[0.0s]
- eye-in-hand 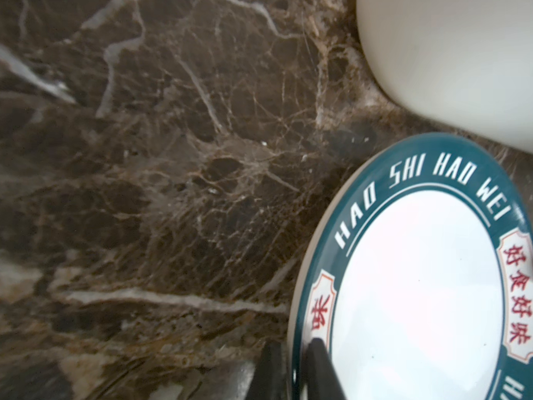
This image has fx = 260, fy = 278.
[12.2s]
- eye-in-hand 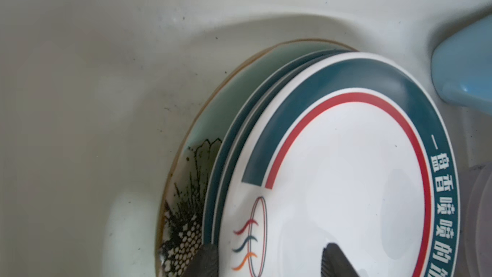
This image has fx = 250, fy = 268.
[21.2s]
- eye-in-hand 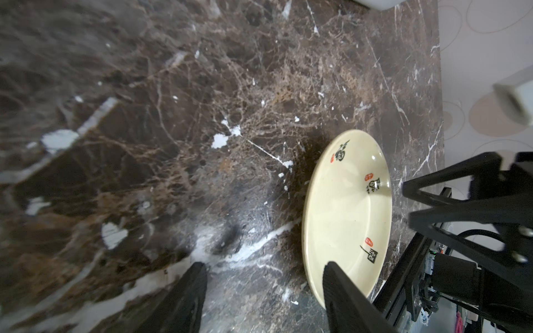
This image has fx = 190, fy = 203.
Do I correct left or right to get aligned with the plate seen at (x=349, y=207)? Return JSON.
{"answer": "right"}
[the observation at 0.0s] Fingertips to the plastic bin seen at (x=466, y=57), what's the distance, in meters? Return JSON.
{"answer_m": 0.123}
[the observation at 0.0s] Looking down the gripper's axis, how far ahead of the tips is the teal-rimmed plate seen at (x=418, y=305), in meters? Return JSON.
{"answer_m": 0.038}
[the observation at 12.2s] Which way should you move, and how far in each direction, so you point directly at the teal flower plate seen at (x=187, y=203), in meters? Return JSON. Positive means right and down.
{"right_m": -0.037, "down_m": -0.003}
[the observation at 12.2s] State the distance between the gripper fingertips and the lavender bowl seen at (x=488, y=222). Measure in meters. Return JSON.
{"answer_m": 0.174}
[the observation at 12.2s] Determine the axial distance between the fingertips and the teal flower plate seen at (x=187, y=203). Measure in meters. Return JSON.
{"answer_m": 0.025}
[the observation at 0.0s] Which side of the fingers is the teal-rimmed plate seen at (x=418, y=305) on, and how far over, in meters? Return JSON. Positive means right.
{"right_m": 0.067}
